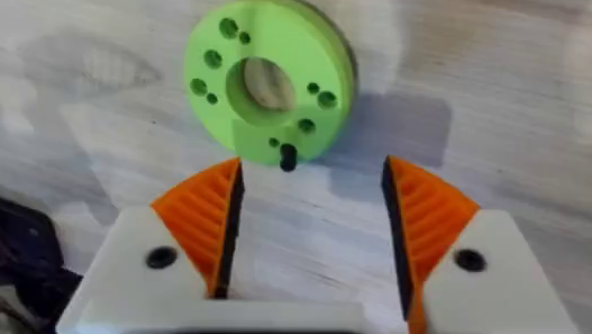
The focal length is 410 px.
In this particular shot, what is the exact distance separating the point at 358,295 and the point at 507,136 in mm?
154

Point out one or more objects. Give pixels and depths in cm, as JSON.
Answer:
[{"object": "screw", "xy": [288, 160], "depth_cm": 21.2}, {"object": "green disc", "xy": [309, 59], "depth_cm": 19.0}]

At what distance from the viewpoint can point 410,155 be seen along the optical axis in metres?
0.223

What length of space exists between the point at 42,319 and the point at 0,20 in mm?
1516

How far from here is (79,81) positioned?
0.266 m

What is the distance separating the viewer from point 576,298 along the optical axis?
241 millimetres

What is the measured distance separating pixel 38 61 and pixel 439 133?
25.3 centimetres

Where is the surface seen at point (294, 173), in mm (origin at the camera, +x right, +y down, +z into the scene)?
(-1, 4, 254)

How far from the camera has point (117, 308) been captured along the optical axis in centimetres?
12.9

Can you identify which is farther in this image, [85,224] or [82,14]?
[85,224]

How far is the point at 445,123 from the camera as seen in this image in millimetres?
208

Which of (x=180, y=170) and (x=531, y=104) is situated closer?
(x=531, y=104)

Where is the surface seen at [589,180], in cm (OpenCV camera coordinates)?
(14.5, 0.7, 20.1)

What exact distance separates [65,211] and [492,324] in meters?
0.351

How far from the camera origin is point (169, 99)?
0.252 metres

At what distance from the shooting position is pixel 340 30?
19.8cm

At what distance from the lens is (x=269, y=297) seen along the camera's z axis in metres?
0.329

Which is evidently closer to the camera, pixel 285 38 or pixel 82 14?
pixel 285 38
